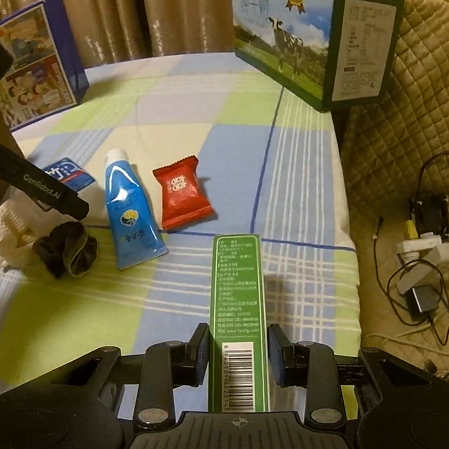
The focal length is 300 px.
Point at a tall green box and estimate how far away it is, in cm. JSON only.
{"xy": [238, 315], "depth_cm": 13.6}
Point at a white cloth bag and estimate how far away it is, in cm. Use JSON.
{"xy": [10, 236], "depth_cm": 21.7}
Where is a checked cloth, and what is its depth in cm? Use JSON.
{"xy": [177, 303], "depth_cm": 22.8}
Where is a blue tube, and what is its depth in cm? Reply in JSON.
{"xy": [130, 212], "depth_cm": 27.0}
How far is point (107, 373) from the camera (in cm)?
7.2
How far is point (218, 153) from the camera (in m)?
0.319
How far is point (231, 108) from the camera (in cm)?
37.2
